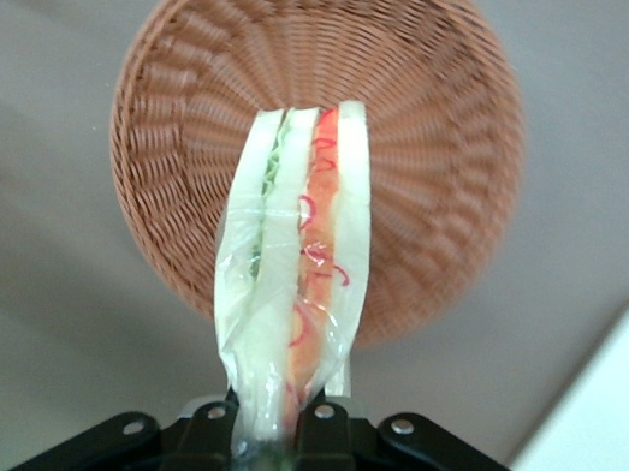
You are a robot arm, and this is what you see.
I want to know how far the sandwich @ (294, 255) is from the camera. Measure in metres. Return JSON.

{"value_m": 0.148}

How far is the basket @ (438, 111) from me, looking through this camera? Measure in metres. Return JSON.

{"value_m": 0.348}

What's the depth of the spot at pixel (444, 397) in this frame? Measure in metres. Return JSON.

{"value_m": 0.417}

